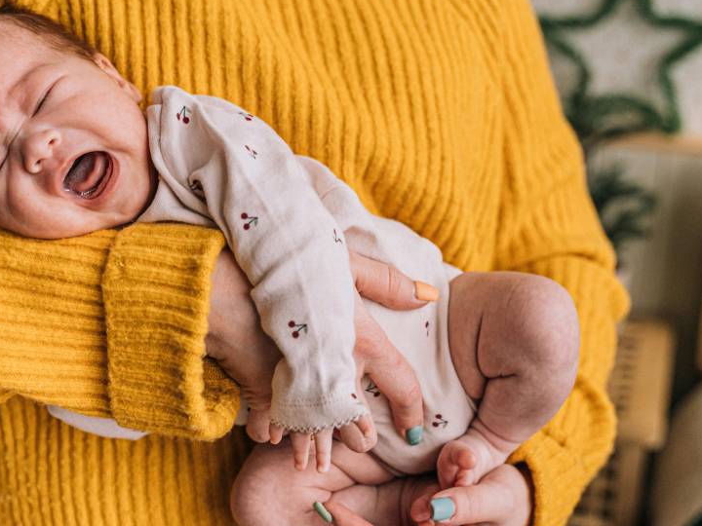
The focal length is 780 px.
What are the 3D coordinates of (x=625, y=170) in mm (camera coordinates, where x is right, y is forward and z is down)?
(791, 2281, -266)

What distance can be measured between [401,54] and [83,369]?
49cm

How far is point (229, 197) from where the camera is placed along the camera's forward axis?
2.34ft

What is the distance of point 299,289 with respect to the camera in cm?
67

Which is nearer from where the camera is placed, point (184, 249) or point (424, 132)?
point (184, 249)

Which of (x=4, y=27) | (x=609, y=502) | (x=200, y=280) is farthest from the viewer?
(x=609, y=502)

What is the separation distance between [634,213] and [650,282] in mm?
257

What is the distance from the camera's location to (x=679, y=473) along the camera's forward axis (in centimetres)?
191

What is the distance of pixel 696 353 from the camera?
2287mm

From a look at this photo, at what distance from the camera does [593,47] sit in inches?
88.3

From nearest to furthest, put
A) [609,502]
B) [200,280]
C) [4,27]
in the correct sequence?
[200,280], [4,27], [609,502]

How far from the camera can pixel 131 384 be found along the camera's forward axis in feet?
2.28

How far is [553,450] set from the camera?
88 centimetres

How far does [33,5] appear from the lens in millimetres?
855

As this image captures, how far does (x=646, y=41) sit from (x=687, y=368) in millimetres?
985

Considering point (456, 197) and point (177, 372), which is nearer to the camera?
point (177, 372)

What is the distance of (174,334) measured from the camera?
674 millimetres

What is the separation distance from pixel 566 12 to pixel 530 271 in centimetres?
147

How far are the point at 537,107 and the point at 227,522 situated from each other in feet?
2.13

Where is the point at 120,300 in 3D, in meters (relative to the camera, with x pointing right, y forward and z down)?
(-0.21, 0.69, 0.03)

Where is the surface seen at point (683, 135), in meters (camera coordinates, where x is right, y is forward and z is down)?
(0.94, 2.25, -0.36)

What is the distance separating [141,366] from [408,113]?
0.42m

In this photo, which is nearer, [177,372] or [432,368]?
[177,372]
